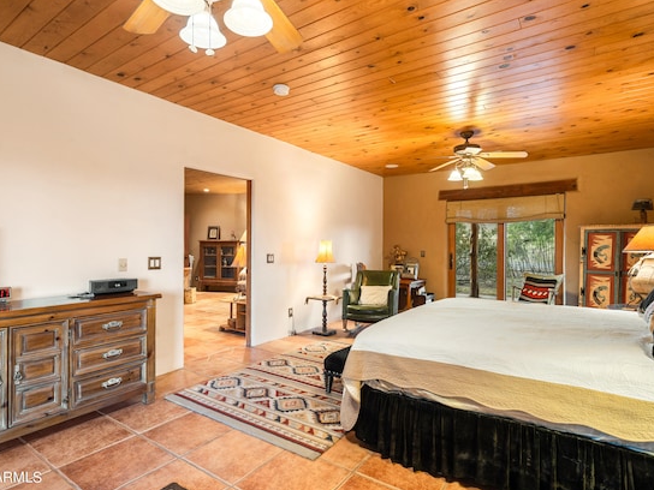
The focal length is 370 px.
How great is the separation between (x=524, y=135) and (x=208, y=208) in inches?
311

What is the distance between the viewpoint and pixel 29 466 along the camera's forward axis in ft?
7.07

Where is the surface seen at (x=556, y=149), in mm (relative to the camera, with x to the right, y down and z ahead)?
(3140, -1310, 4931)

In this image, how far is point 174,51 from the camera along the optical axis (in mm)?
2585

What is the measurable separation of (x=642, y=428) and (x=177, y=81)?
368 centimetres

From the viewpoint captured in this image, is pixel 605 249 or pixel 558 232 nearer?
pixel 605 249

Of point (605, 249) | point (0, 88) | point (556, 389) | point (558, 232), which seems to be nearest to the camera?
point (556, 389)

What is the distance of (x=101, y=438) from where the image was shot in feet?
8.03

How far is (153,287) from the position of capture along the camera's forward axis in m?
3.49

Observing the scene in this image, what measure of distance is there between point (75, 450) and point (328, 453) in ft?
5.08

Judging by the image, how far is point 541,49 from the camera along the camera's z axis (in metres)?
2.40

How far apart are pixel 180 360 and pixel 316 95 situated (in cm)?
289

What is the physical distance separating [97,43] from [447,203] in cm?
536

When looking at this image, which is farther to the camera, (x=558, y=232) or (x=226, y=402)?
(x=558, y=232)

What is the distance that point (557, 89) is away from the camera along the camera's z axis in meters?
3.01

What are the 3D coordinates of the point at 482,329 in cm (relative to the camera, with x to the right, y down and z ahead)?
(101, 55, 236)

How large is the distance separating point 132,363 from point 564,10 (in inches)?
143

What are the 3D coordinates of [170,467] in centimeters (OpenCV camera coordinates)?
(-89, 127, 213)

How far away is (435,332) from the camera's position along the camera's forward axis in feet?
7.61

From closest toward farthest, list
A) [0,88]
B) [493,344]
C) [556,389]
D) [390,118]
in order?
1. [556,389]
2. [493,344]
3. [0,88]
4. [390,118]

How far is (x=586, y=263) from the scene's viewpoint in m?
4.72

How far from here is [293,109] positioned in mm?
3678

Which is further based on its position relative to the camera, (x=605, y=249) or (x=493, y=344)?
(x=605, y=249)
